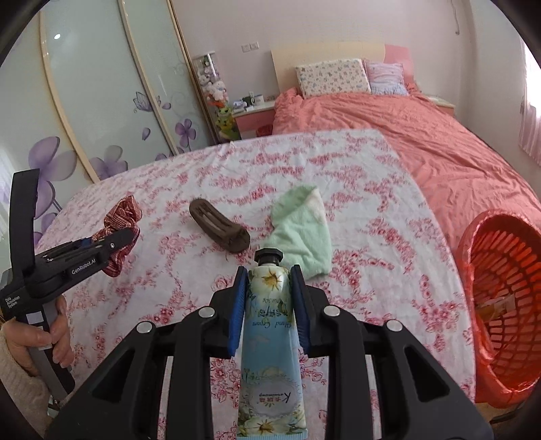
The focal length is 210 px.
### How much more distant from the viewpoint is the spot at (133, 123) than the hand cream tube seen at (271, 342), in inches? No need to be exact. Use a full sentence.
The spot at (133, 123) is farther from the camera than the hand cream tube seen at (271, 342) by 40 inches.

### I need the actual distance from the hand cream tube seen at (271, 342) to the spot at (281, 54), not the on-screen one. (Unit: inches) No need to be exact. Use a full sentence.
The segment joining the hand cream tube seen at (271, 342) and the spot at (281, 54) has a length of 87 inches.

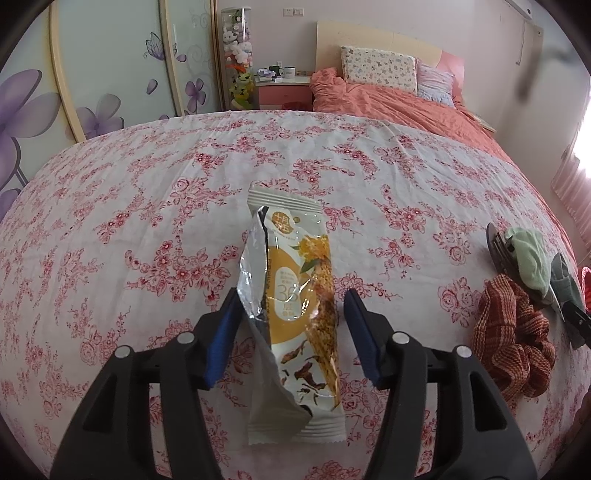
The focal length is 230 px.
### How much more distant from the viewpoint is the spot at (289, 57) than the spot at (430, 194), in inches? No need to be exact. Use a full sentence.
The spot at (289, 57) is farther from the camera than the spot at (430, 194) by 51 inches.

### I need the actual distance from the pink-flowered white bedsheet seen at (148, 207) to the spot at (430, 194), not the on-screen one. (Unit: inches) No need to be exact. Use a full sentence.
The segment joining the pink-flowered white bedsheet seen at (148, 207) and the spot at (430, 194) has a length of 10 inches.

